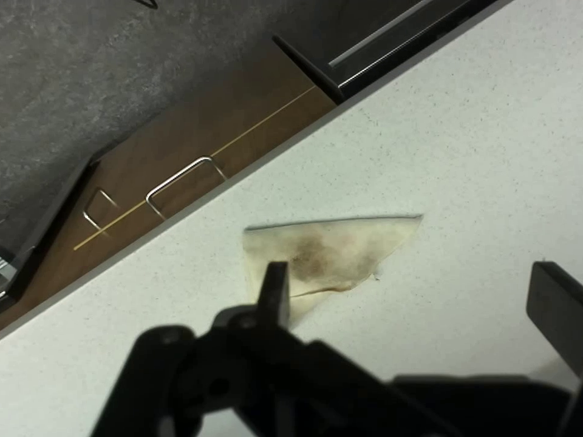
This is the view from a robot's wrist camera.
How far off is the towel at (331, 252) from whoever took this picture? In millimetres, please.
Roughly 521 mm.
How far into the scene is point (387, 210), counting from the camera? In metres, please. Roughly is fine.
0.53 m from the camera.
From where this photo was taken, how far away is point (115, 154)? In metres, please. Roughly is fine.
Looks like 1.10 m.
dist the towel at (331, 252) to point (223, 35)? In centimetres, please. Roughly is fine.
Around 95 cm.
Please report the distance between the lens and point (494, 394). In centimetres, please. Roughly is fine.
It's roughly 9 cm from the lens.
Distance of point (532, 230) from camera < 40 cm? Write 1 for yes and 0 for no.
0
